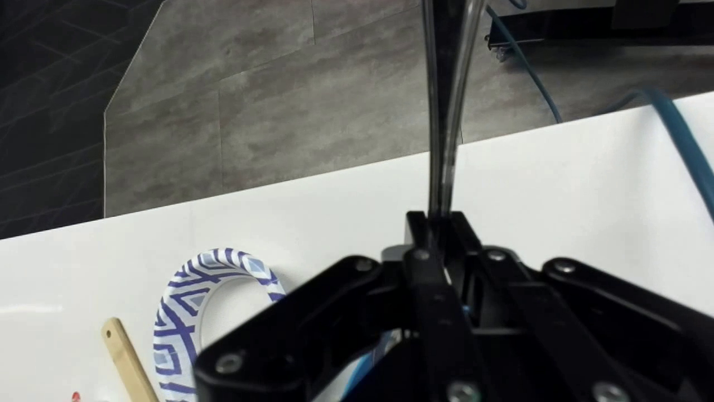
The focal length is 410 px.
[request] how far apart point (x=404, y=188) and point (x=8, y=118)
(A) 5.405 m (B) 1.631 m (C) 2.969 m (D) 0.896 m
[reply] (C)
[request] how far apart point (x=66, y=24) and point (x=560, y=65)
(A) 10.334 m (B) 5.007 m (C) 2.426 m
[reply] (C)
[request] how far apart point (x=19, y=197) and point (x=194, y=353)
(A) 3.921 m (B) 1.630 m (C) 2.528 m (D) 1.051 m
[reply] (C)
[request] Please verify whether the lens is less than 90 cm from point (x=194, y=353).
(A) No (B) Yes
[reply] (B)
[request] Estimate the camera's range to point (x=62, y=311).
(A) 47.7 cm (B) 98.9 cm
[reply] (A)
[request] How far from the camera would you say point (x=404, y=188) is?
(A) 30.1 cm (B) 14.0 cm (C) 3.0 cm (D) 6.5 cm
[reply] (A)
